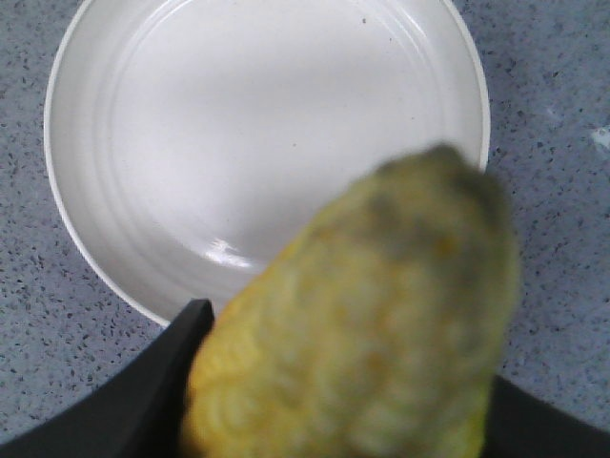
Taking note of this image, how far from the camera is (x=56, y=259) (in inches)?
9.14

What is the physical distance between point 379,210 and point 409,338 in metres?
0.017

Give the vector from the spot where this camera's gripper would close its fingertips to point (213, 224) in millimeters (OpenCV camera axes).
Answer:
(-39, -22, 105)

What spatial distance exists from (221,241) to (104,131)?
0.248ft

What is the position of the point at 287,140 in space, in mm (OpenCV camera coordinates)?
(-3, -32, 225)

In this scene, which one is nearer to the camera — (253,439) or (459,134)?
(253,439)

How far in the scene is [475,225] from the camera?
0.062 m

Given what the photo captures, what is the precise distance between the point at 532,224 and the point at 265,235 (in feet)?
0.419

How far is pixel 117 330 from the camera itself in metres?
0.230

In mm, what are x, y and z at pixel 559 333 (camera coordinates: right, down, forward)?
(127, 59, 226)

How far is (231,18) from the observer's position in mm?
226

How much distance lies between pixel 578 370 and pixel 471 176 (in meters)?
0.208

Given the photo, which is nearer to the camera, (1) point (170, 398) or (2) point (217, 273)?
(1) point (170, 398)

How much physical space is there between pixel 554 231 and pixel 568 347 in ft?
0.183

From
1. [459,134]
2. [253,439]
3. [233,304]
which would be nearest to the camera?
[253,439]

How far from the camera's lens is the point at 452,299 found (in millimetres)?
60

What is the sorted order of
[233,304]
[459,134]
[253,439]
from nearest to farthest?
[253,439]
[233,304]
[459,134]

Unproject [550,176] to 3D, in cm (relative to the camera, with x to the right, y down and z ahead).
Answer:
(12.3, -1.6, 22.7)

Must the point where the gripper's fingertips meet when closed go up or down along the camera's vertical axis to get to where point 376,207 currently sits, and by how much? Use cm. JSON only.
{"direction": "up", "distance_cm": 3.0}

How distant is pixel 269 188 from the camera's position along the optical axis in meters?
0.225

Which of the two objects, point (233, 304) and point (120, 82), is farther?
point (120, 82)

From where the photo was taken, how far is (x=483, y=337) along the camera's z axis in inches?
2.45

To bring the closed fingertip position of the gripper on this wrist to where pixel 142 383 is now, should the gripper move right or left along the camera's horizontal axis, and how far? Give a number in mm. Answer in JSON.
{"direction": "left", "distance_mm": 26}

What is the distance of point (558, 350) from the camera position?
8.89 inches

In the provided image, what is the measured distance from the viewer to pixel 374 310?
6.8 cm

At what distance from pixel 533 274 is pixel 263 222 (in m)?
0.131

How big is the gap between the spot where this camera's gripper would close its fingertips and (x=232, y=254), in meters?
0.109
